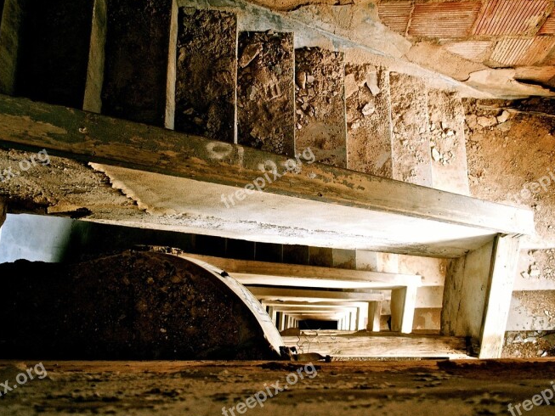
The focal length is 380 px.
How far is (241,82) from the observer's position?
93.7 inches

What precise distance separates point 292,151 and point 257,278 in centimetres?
198

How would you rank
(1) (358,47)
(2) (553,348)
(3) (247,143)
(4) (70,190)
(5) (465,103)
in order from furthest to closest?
1. (2) (553,348)
2. (5) (465,103)
3. (1) (358,47)
4. (3) (247,143)
5. (4) (70,190)

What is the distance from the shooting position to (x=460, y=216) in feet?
6.97

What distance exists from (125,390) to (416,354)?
89.1 inches

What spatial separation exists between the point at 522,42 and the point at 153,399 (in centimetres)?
331

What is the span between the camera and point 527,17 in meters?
2.55

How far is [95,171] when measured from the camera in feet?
4.88

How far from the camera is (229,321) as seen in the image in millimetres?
1771

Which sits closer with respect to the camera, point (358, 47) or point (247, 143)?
point (247, 143)

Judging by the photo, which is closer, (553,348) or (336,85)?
(336,85)

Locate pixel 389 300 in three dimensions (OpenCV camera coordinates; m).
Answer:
(1.66, 1.36, 5.57)

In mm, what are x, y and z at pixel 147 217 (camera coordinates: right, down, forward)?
(-723, 54, 2133)

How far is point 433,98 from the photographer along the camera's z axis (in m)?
3.30

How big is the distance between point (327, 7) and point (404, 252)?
6.01ft

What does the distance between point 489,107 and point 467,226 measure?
6.08ft

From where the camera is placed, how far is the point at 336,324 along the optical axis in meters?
8.37

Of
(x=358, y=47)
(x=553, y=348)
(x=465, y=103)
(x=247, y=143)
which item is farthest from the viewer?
(x=553, y=348)

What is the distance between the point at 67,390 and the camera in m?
1.10

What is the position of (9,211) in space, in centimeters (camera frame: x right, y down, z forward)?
(-130, 2, 188)

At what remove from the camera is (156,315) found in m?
1.73

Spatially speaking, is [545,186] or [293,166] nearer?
[293,166]

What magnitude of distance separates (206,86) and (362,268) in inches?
116
